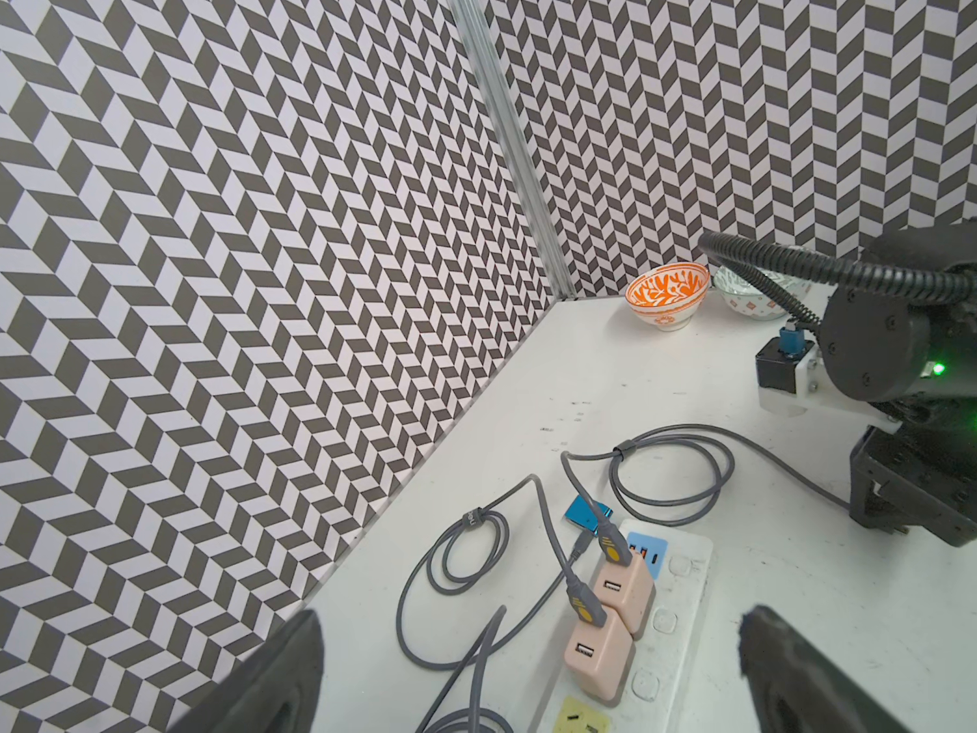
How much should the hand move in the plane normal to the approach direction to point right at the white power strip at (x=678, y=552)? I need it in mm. Right by 136 millimetres / down by 196 millimetres.
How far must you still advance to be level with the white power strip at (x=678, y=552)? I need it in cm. 19.5 centimetres.
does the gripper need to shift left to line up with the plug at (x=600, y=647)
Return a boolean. False
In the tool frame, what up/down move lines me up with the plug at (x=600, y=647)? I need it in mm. Down by 188 millimetres.
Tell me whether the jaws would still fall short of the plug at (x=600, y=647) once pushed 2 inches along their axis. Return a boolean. True
